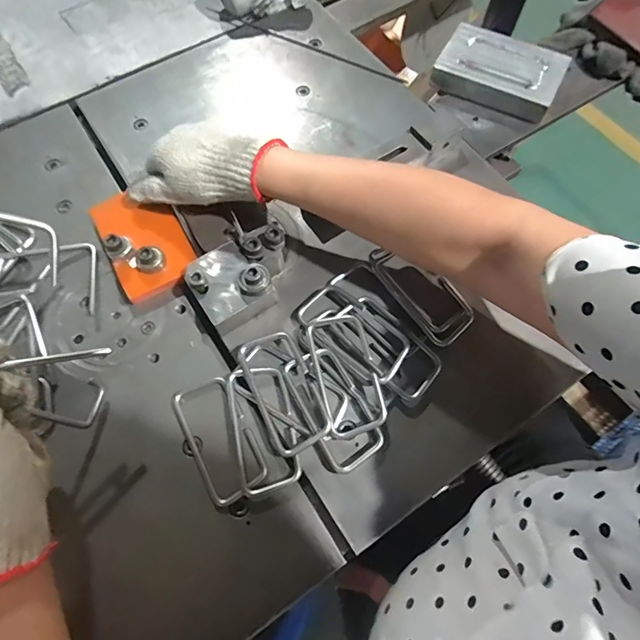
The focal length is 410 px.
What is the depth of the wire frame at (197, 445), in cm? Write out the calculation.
Edge pixels: (192, 388), (248, 498)
Actual size: about 10.6 cm
Size in the image = sqrt((248 - 192)^2 + (498 - 388)^2) = 123 px
Distance = focal length * actual size / size in the image = 410 * 10.6 / 123 = 35.3 cm
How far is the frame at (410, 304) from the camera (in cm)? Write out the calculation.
Edge pixels: (377, 248), (455, 340)
Actual size: about 11.6 cm
Size in the image = sqrt((455 - 377)^2 + (340 - 248)^2) = 121 px
Distance = focal length * actual size / size in the image = 410 * 11.6 / 121 = 39.3 cm
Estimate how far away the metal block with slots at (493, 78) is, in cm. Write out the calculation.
Edge pixels: (440, 52), (557, 91)
Actual size: about 14.9 cm
Size in the image = sqrt((557 - 440)^2 + (91 - 52)^2) = 123 px
Distance = focal length * actual size / size in the image = 410 * 14.9 / 123 = 49.7 cm
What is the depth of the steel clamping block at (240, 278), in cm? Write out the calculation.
Edge pixels: (194, 298), (285, 238)
Actual size: about 10.4 cm
Size in the image = sqrt((285 - 194)^2 + (298 - 238)^2) = 109 px
Distance = focal length * actual size / size in the image = 410 * 10.4 / 109 = 39.1 cm
